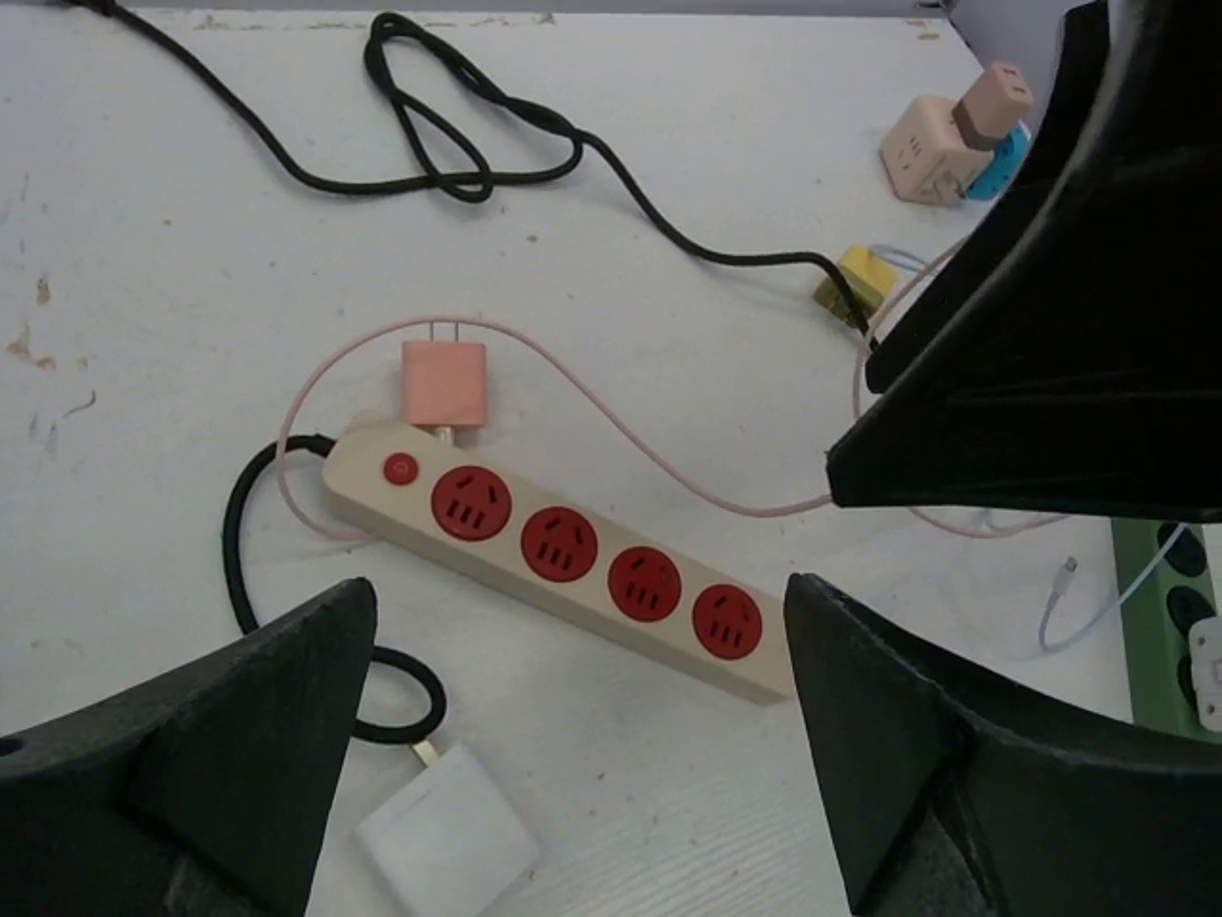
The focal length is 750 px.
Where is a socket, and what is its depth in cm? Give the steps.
Location: (625, 587)
Endpoints: (545, 609), (589, 512)
Size in the image = √((589 − 545)² + (609 − 512)²) = 107 px
Actual size ≈ 5.0 cm
Distance from the camera = focal length × actual size ÷ size in the image = 750 × 5.0 ÷ 107 = 35.0 cm
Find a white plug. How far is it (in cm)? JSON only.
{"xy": [447, 841], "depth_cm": 28.2}
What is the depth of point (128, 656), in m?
0.303
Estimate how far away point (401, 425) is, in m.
0.347
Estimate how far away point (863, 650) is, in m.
0.103
